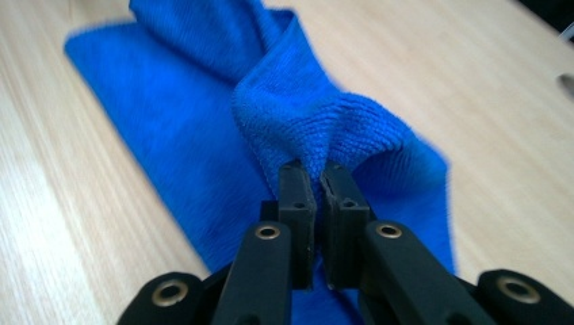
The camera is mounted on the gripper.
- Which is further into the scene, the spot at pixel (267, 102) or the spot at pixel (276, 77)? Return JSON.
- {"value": "spot at pixel (276, 77)"}
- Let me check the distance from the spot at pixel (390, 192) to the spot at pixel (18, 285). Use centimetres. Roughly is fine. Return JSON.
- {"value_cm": 17}
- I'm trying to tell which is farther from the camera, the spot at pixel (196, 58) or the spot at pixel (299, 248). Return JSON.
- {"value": "spot at pixel (196, 58)"}
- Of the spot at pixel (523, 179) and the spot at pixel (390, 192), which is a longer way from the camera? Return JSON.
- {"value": "spot at pixel (523, 179)"}
